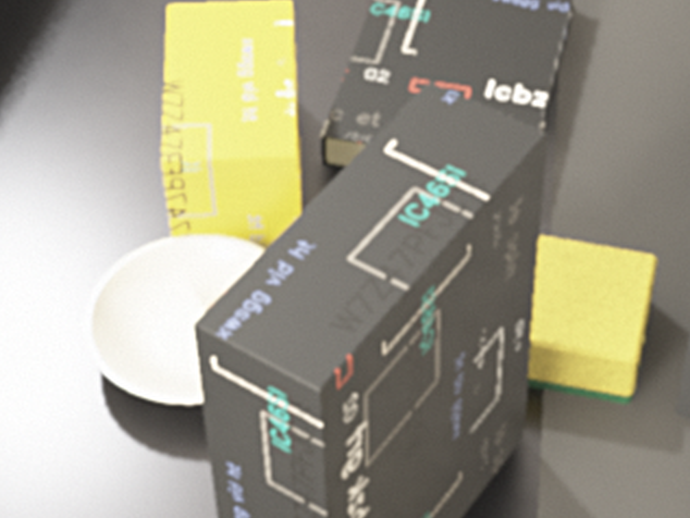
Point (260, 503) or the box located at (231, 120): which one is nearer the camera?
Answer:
point (260, 503)
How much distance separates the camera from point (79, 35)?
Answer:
around 1123 mm
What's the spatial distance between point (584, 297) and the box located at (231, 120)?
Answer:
around 206 mm
